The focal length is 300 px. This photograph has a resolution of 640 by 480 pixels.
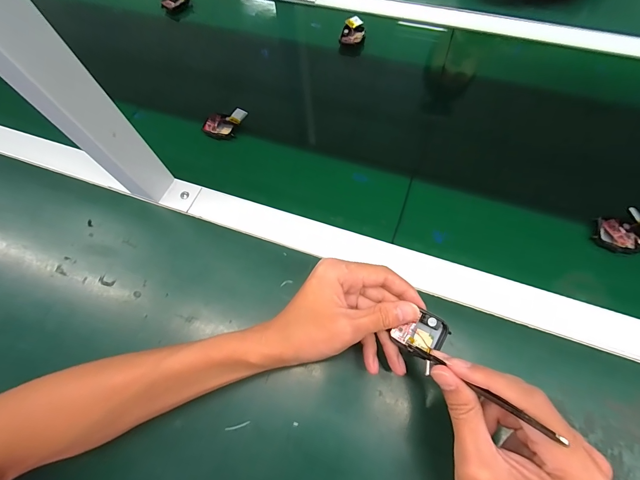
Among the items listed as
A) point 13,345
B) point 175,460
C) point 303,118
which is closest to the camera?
point 175,460

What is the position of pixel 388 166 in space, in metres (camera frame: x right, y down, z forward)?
(0.270, -0.290, 1.195)

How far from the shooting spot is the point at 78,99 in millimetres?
250

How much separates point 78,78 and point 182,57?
1.403 ft

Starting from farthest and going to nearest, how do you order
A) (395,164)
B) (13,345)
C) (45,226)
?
(395,164) > (45,226) > (13,345)

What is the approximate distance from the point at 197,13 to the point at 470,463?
743 mm

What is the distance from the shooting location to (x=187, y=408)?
0.28 meters

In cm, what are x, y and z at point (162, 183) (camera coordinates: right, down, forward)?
(-19.1, -6.9, 37.0)

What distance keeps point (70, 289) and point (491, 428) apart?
1.381 feet

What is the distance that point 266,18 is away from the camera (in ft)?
1.85

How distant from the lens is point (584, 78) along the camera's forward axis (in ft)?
2.87

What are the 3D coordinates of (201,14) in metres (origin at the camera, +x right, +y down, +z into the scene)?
(-0.219, -0.418, 0.565)

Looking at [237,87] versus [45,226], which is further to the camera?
[237,87]

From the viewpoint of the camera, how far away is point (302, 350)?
240 millimetres

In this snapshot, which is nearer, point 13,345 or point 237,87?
point 13,345

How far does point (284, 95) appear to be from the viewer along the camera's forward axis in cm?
74.9

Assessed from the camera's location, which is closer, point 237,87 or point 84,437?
point 84,437

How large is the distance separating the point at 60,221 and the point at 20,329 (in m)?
0.13

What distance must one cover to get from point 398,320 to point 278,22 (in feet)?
1.94

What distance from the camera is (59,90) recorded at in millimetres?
235

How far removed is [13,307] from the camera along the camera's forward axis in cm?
33.4

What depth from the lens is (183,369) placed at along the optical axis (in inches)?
9.69

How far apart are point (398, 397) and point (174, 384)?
7.81 inches
